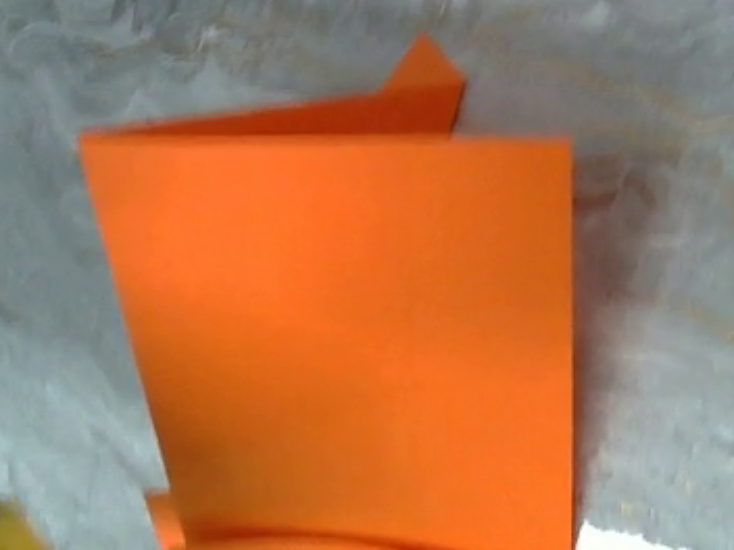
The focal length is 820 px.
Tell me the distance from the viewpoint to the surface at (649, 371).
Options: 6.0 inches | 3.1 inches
6.0 inches
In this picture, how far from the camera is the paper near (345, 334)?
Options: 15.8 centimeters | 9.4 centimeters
15.8 centimeters
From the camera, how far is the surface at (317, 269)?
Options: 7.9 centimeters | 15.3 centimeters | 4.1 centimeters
15.3 centimeters
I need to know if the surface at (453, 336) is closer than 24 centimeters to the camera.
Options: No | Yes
Yes
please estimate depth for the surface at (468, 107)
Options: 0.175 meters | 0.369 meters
0.175 meters
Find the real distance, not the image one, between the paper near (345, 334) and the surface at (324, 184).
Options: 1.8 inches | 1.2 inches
1.2 inches
